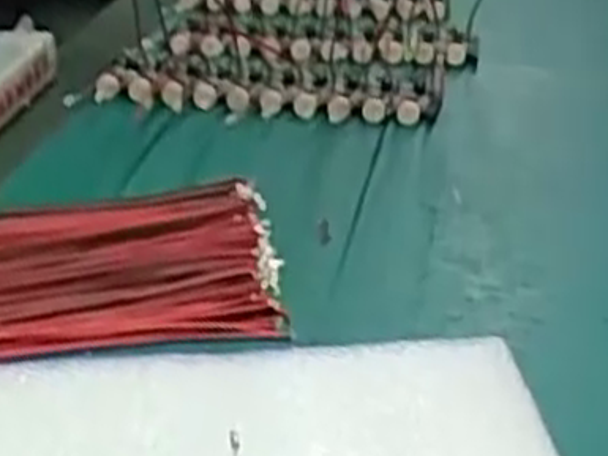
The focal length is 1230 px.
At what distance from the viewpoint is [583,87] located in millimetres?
605

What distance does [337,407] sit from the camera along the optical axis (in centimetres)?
33.6

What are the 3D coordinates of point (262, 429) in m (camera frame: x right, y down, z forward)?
(-0.011, 0.053, 0.324)

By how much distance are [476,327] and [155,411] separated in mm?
118

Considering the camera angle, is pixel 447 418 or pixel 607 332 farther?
pixel 607 332

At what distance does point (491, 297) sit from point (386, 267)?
44 millimetres

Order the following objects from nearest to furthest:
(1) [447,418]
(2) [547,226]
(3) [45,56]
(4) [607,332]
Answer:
(1) [447,418], (4) [607,332], (2) [547,226], (3) [45,56]

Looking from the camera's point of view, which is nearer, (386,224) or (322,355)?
(322,355)

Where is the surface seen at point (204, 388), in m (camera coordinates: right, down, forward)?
(-0.028, 0.045, 0.343)

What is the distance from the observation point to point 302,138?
0.534 m

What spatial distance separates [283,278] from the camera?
16.69 inches

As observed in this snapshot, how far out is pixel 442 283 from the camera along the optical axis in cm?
42.4

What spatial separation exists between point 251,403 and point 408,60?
12.91 inches

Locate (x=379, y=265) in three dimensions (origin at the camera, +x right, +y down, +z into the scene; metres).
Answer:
(0.027, 0.013, 0.439)

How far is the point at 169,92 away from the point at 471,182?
16.7 centimetres

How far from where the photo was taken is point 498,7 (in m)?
0.691

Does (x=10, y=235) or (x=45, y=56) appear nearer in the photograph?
(x=10, y=235)

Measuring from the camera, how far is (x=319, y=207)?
1.552 feet

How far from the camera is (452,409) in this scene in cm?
33.1

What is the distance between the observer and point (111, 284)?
15.89 inches

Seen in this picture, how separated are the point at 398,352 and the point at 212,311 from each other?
0.222 feet

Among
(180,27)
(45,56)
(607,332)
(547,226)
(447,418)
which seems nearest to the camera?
(447,418)

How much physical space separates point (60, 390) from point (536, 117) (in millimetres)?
298
